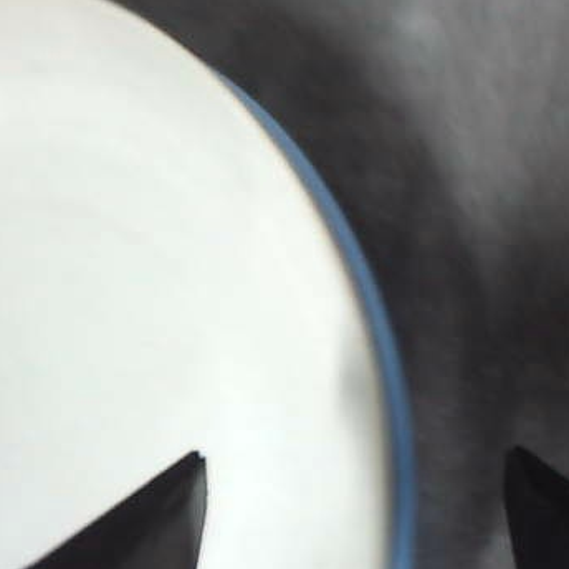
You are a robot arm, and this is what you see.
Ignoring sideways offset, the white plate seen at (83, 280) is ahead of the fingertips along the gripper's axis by 7 centimetres.
